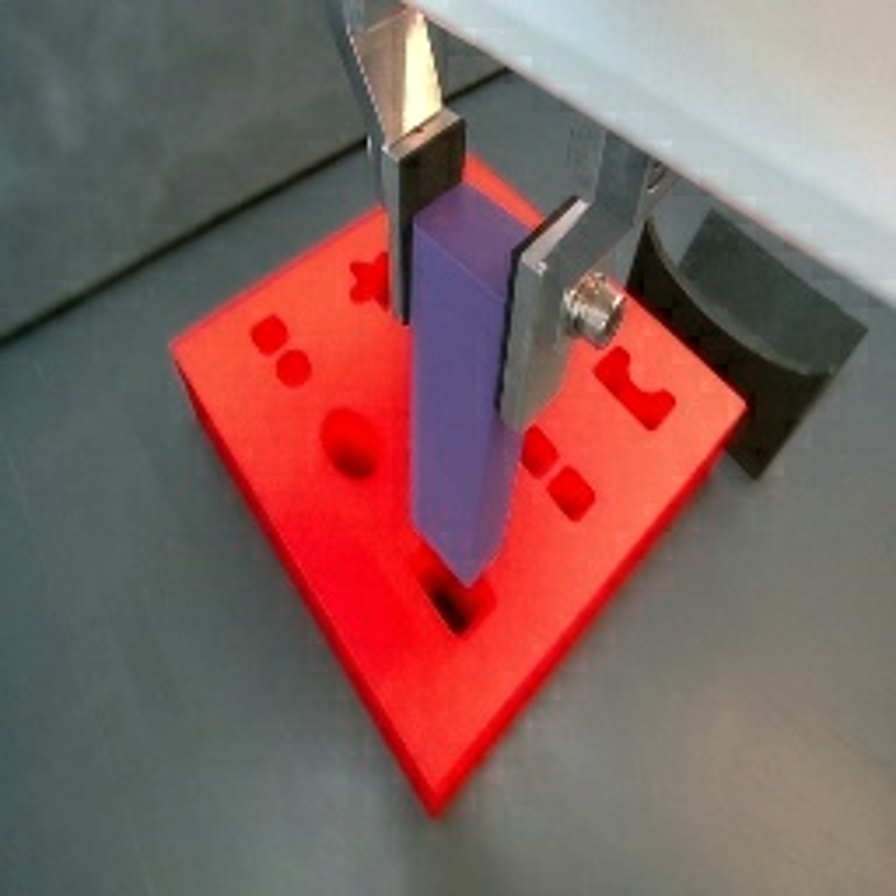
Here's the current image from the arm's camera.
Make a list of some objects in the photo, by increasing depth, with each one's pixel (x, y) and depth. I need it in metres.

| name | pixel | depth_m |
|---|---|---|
| red board with holes | [299, 383] | 0.313 |
| black curved block | [764, 330] | 0.376 |

